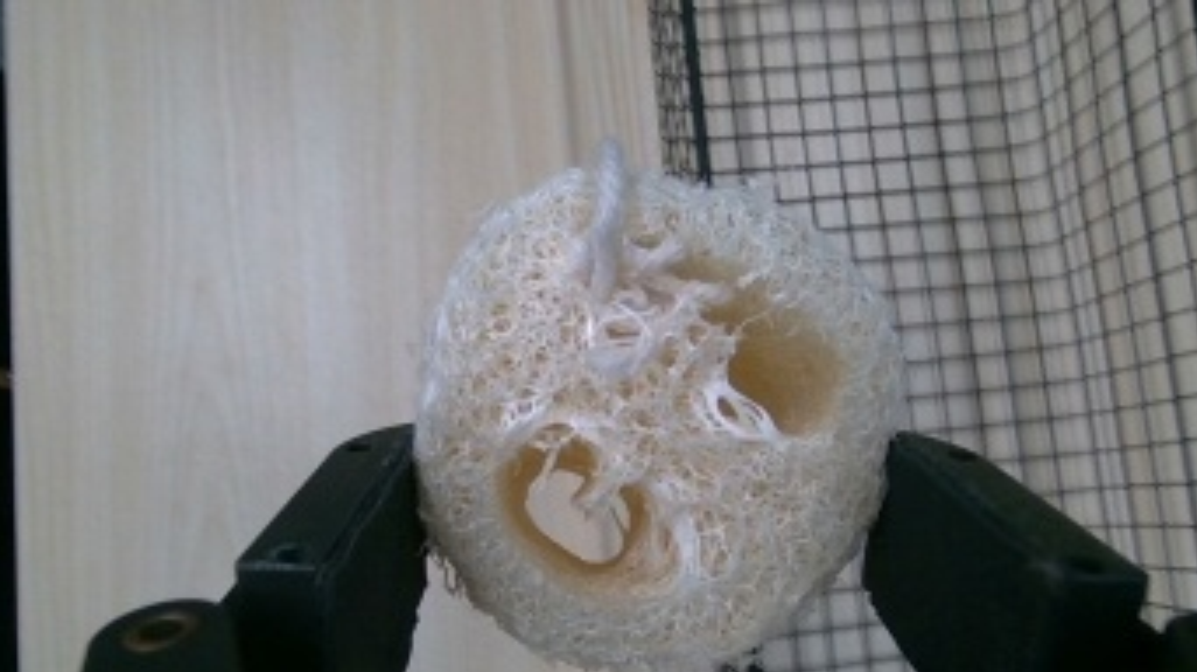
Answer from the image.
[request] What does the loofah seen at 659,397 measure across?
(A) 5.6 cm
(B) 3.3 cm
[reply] A
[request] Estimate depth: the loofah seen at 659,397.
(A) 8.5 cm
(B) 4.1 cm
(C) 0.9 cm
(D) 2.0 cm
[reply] A
